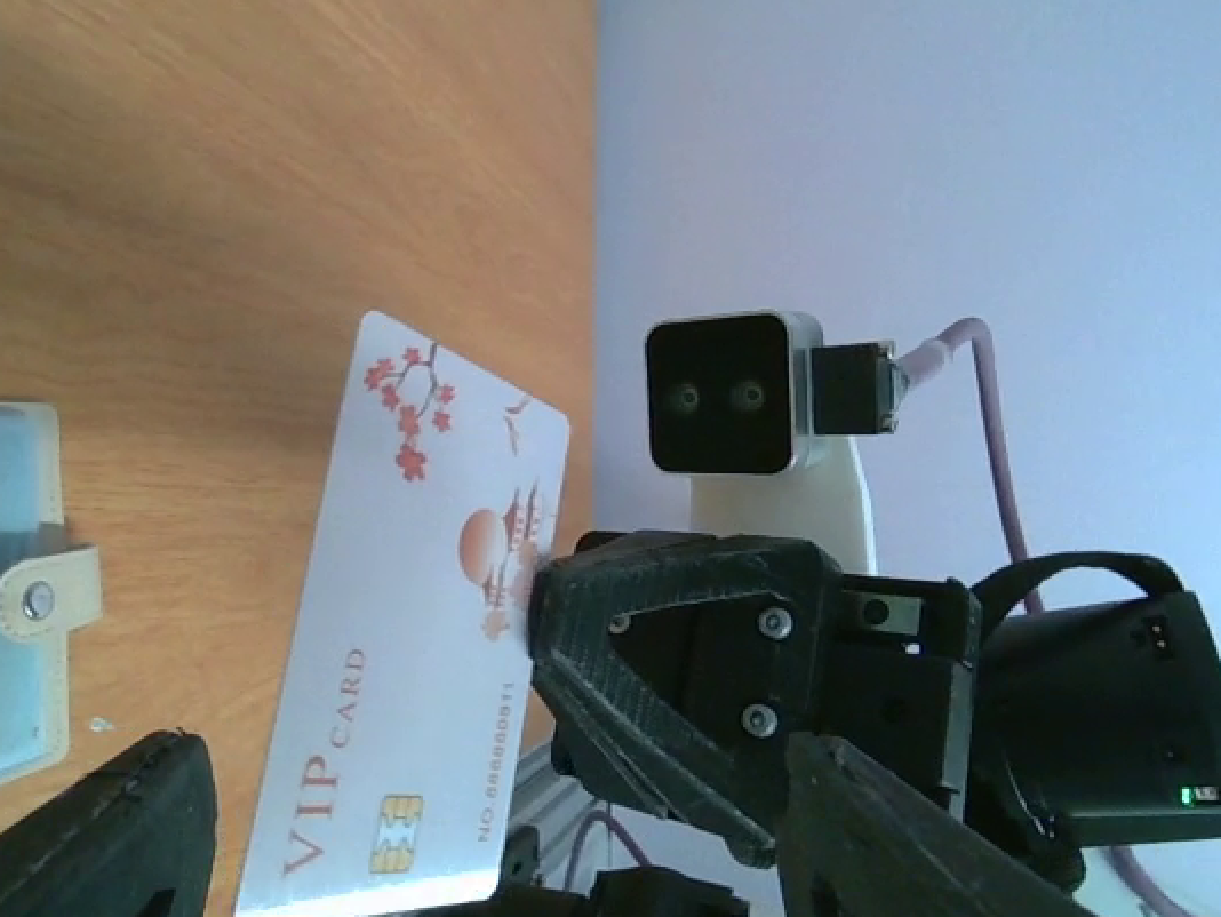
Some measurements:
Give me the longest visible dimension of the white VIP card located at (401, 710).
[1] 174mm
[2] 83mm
[2]
